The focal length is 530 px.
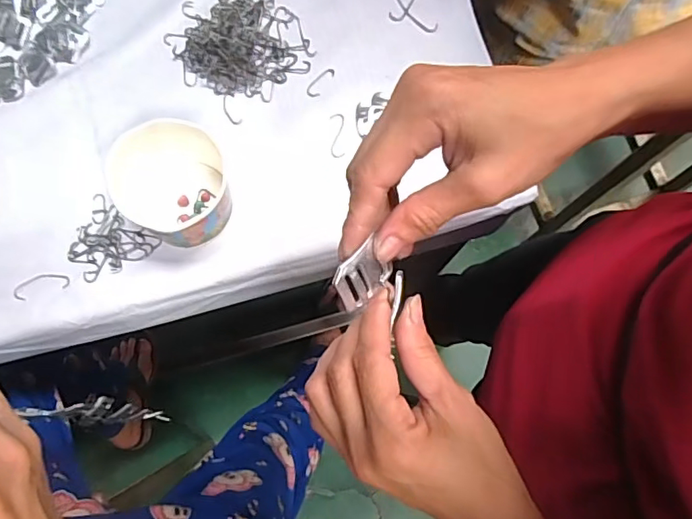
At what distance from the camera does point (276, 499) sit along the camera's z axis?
2.114 ft

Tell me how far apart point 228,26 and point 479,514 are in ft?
1.557

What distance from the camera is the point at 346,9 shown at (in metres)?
0.532

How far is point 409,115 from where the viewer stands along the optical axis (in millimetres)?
218

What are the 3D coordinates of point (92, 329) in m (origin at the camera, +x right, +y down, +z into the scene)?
(-0.230, 0.064, 0.464)

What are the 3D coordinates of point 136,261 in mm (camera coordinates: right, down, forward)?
(-187, 2, 459)

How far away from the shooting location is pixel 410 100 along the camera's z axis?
0.718 ft

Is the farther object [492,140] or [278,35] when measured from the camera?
[278,35]

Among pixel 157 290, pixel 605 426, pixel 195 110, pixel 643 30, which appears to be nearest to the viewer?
pixel 605 426

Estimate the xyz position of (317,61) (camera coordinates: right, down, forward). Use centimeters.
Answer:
(-2.9, -19.0, 51.9)

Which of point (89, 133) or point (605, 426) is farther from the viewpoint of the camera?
point (89, 133)

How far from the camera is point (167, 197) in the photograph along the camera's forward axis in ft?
1.522

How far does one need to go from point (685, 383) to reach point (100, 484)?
1221 mm

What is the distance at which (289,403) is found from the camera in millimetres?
846

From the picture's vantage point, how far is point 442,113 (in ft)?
0.702

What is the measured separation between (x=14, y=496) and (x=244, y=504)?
1.410ft

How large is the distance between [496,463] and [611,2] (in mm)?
512

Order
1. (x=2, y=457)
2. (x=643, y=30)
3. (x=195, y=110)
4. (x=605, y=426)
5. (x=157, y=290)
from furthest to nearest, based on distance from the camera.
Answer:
(x=643, y=30)
(x=195, y=110)
(x=157, y=290)
(x=605, y=426)
(x=2, y=457)

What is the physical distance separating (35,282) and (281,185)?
23.5cm

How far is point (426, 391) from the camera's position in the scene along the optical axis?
0.247 metres

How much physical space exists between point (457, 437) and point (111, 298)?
338mm

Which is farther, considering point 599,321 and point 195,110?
point 195,110

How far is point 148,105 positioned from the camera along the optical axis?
50.4 centimetres
